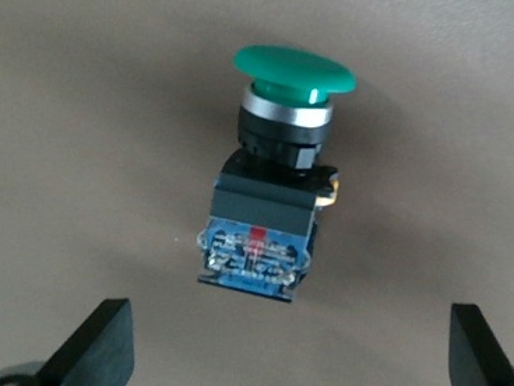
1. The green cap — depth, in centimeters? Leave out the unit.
15.8
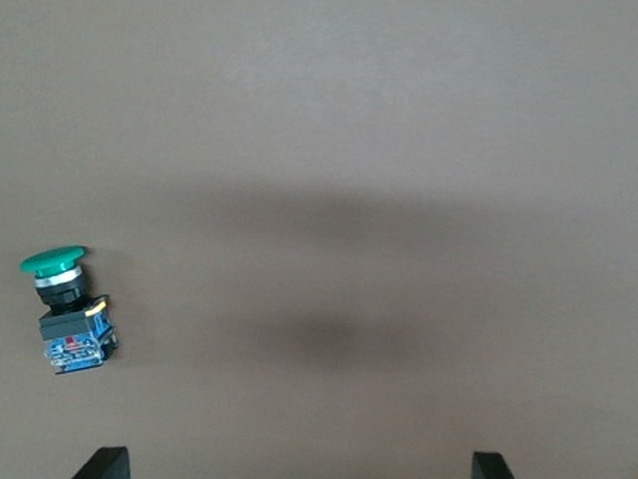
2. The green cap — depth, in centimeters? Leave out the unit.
35.6
